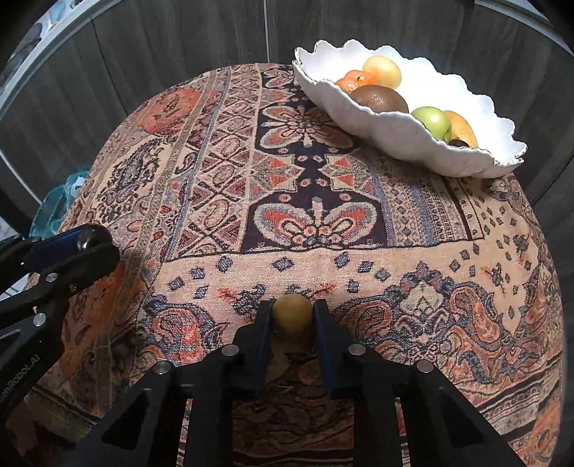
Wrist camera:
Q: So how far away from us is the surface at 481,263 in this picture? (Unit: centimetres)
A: 14 cm
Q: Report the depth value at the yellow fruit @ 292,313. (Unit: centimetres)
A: 11 cm
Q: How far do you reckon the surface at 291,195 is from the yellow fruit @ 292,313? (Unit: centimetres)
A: 9 cm
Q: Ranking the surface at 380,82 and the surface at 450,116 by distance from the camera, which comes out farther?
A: The surface at 380,82
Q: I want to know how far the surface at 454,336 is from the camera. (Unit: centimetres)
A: 11 cm
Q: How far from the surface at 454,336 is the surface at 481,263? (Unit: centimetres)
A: 7 cm
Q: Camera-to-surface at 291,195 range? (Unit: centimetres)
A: 17 cm
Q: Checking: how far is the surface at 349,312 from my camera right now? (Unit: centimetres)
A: 13 cm
